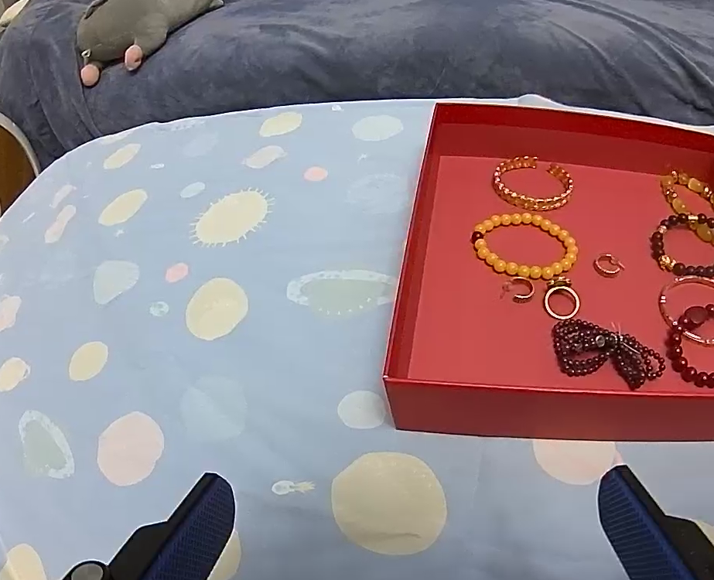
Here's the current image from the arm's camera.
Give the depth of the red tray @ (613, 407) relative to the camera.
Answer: Approx. 17 cm.
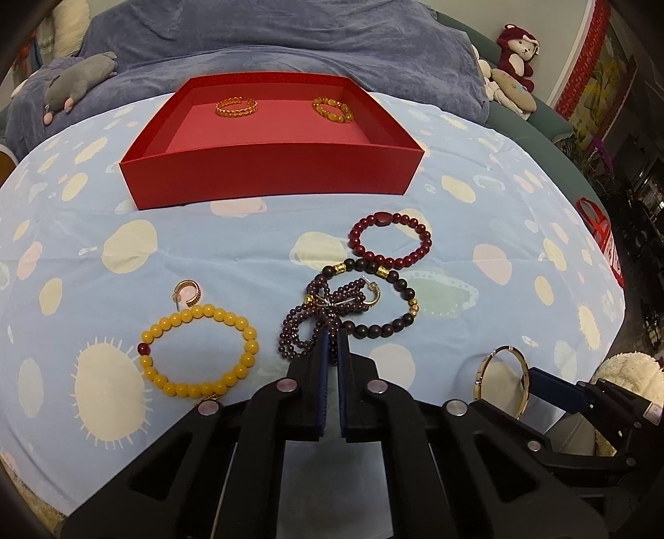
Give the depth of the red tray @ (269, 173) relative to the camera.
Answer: Approx. 17 cm.
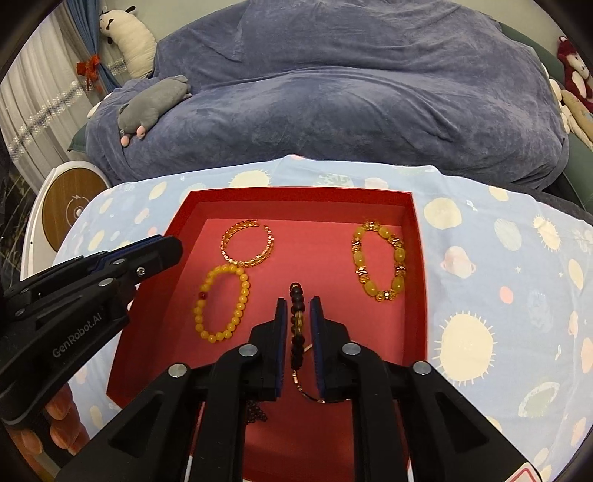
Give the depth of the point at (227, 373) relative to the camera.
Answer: Approx. 6 cm.
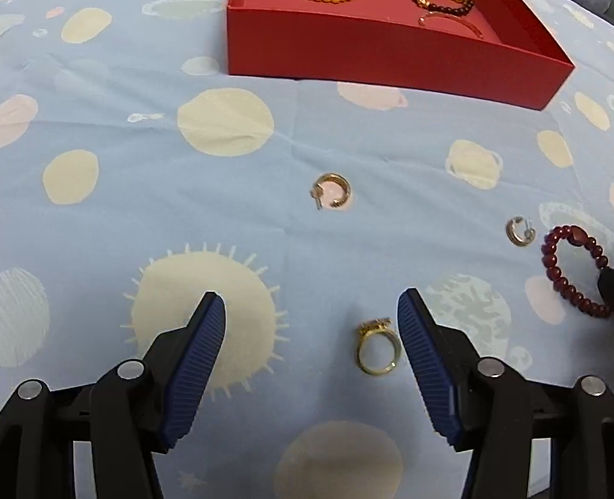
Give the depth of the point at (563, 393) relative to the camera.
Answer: Approx. 7 cm.
